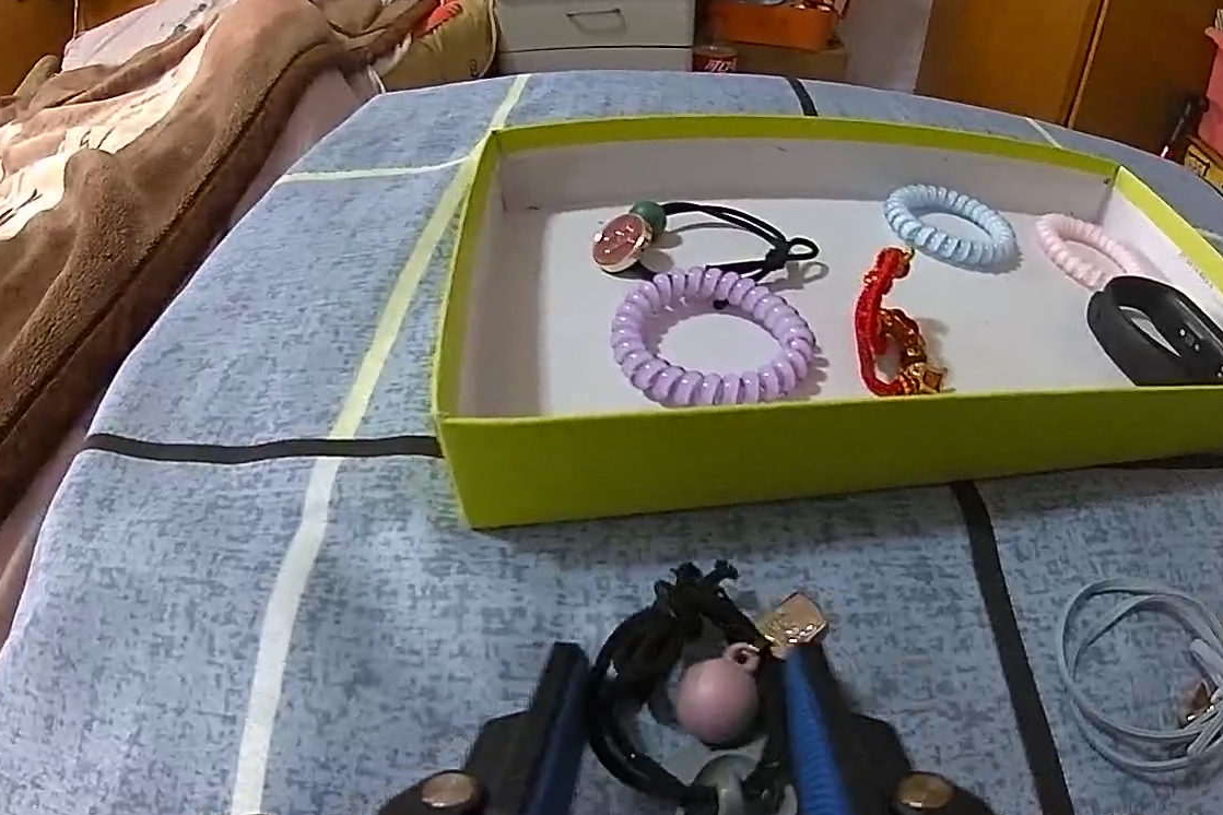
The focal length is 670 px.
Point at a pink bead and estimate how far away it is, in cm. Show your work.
Position in the image: (715, 696)
Edge pixels: (675, 693), (756, 695)
Size in the image = √((756 − 675)² + (695 − 693)²) = 81 px
Physical size ≈ 1.4 cm
Distance from the camera = focal length × physical size ÷ size in the image = 670 × 1.4 ÷ 81 = 11.6 cm
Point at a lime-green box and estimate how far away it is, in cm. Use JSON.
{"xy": [544, 435], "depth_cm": 12.1}
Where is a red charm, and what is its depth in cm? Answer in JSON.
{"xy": [879, 327], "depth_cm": 16.8}
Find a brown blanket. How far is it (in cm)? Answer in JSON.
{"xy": [150, 184], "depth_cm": 41.1}
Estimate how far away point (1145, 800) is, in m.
0.105
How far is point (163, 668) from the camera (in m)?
0.112
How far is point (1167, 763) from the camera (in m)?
0.104
